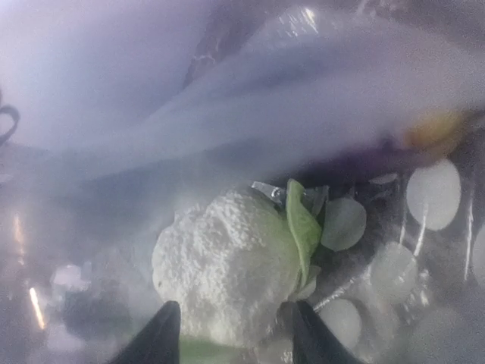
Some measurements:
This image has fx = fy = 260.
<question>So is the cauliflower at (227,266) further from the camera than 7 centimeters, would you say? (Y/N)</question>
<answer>Y</answer>
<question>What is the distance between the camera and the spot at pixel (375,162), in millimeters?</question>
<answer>121 millimeters</answer>
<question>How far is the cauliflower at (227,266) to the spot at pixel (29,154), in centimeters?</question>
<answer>45.9 centimeters</answer>
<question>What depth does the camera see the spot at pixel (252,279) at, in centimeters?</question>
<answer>12.1 centimeters</answer>
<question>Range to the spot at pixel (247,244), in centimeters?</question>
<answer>12.3 centimeters</answer>
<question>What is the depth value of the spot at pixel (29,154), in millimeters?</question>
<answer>370 millimeters</answer>
